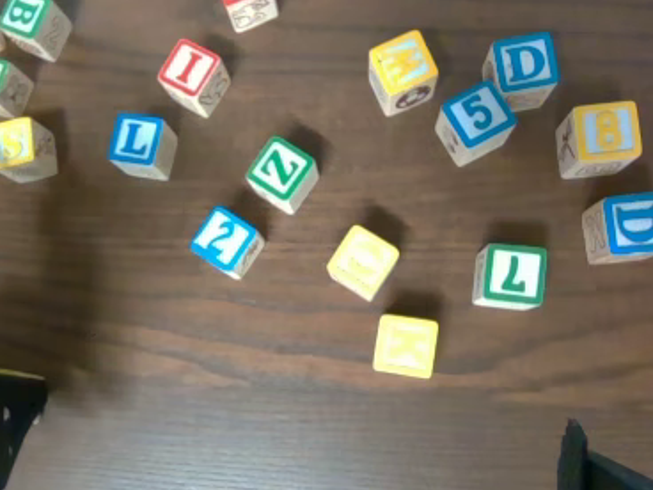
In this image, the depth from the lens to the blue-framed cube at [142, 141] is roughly 34.4 cm.
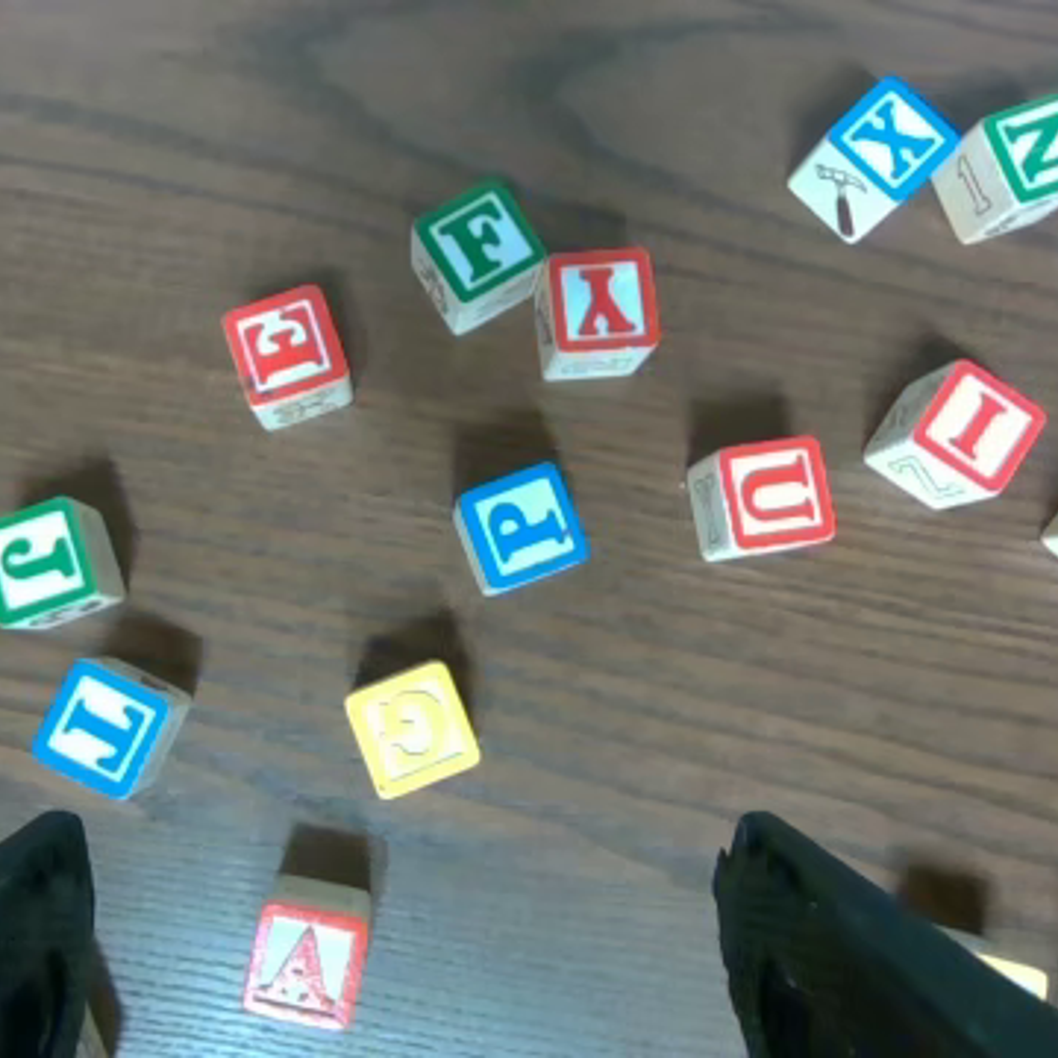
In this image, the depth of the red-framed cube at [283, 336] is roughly 27.5 cm.
